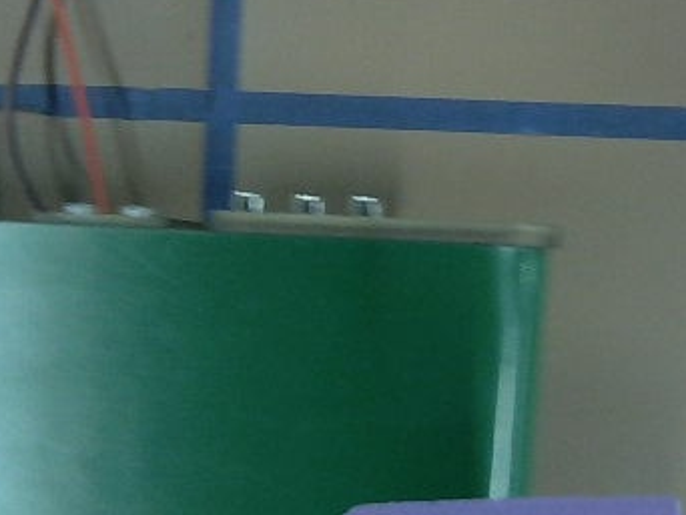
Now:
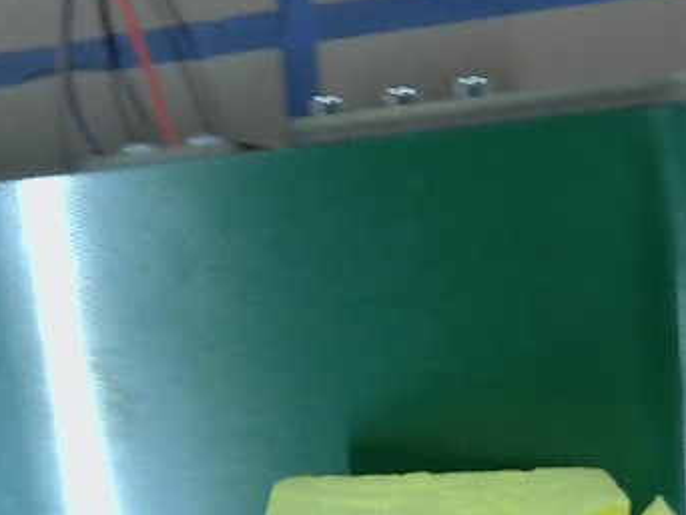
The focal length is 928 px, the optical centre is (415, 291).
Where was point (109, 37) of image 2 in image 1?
[51, 86]
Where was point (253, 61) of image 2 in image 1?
[179, 129]
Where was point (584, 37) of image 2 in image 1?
[460, 158]
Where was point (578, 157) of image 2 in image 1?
[436, 277]
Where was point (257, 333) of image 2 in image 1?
[159, 379]
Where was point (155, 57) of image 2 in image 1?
[92, 111]
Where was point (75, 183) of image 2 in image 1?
[19, 233]
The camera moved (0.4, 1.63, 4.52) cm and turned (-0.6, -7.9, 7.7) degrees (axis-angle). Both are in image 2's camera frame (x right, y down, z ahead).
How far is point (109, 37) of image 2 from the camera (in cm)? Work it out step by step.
Same point in image 1: (51, 86)
Lens distortion: small
Corrected for the turn = (51, 86) rotated by (0.6, 7.9, -7.7) degrees = (168, 125)
Disparity in y = 125 - 37 = 88 px
Pixels from centre = 125 - 291 = -166 px
Depth = (focal length * move down - pixels from centre * move ahead) / disparity = (928 * 1.63 - (-166) * 4.52) / 88 = (1512.64 - (-750.32)) / 88 = 2262.96 / 88 = 25.7 cm
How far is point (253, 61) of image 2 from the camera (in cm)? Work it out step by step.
Same point in image 1: (179, 129)
Lens distortion: small
Corrected for the turn = (179, 129) rotated by (0.6, 7.9, -7.7) degrees = (291, 147)
Disparity in y = 147 - 61 = 86 px
Pixels from centre = 147 - 291 = -144 px
Depth = (focal length * move down - pixels from centre * move ahead) / disparity = (928 * 1.63 - (-144) * 4.52) / 86 = (1512.64 - (-650.88)) / 86 = 2163.52 / 86 = 25.2 cm
